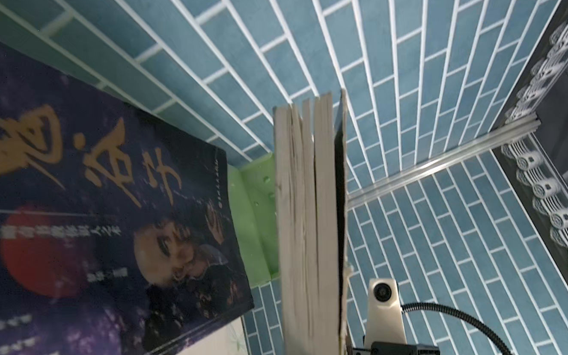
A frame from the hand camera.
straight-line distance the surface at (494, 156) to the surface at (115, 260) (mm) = 901
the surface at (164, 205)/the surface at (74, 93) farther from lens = surface at (164, 205)
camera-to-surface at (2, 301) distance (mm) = 109
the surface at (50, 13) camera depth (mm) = 297
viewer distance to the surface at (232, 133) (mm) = 495
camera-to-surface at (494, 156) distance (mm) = 751
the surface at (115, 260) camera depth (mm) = 155
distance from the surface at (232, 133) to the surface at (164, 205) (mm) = 305
